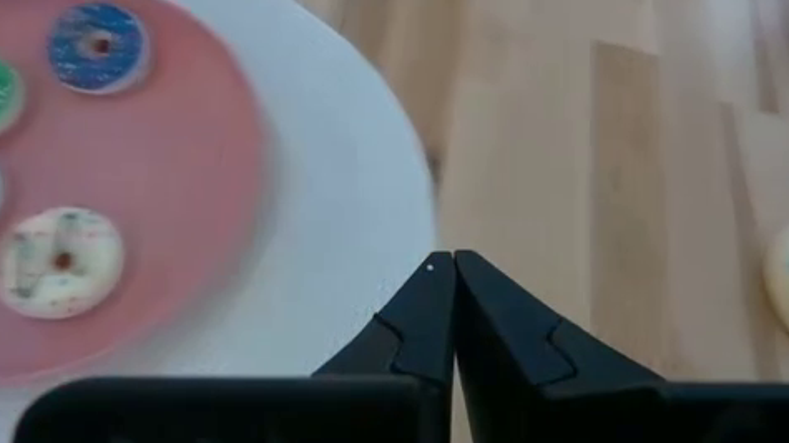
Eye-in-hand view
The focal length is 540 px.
Is the tiny blue sprinkled donut at (98, 37) more than 9 cm wide, edge to edge? no
Not the pixel distance, the real one: how far is the white plate at (346, 239) from the tiny blue sprinkled donut at (98, 37), in centimeters? Use a full sentence. Measured in 3D, the distance from the white plate at (346, 239) to the tiny blue sprinkled donut at (98, 37) is 16.1 cm.
What depth does the camera see the white plate at, in centimeters? Use a full sentence. Measured from the camera, the white plate is 26.9 cm away.
